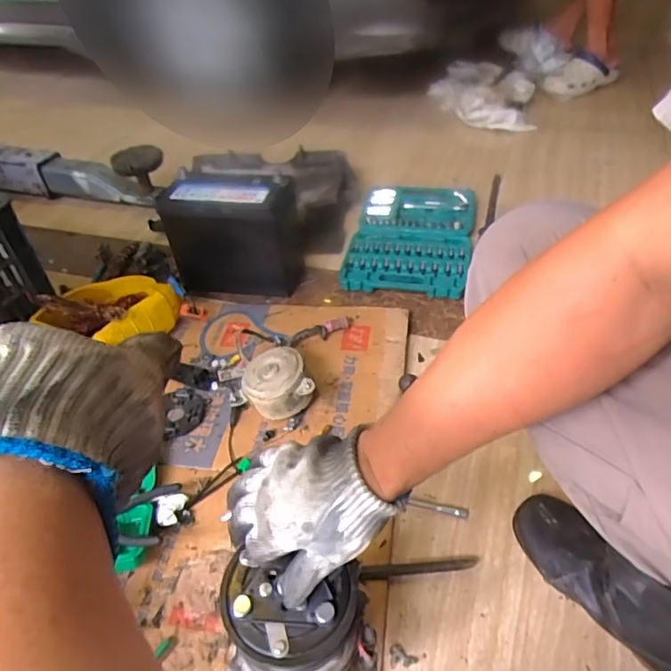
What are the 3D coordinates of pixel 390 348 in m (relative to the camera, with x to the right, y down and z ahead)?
(0.094, 0.022, 0.915)

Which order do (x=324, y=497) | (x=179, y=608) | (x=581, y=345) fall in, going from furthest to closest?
(x=179, y=608), (x=324, y=497), (x=581, y=345)

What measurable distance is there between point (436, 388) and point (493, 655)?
0.39 meters

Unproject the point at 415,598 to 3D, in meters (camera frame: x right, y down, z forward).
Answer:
(0.094, 0.310, 0.628)

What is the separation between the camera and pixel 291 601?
416mm

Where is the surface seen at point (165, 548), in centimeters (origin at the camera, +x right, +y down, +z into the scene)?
(-21.8, 27.2, 68.1)

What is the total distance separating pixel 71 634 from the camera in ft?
0.30

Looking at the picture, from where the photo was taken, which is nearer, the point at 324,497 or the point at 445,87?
the point at 324,497

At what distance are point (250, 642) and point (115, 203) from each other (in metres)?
1.17

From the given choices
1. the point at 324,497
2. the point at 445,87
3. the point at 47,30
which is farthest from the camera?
the point at 445,87

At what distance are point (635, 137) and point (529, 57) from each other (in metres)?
0.97

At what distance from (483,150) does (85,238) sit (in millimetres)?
1164

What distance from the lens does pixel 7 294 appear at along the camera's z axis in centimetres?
85.1

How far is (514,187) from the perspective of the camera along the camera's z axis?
4.738ft

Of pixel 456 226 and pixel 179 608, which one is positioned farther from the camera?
pixel 456 226

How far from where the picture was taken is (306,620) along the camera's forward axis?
42.5 centimetres

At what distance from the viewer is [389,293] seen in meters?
1.04

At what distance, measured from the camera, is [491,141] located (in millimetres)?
1685

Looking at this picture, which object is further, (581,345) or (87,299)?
(87,299)

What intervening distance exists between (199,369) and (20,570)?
803mm

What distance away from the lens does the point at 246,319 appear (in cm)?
99.1

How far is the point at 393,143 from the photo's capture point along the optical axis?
1.59 meters

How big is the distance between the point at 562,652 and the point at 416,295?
2.062ft
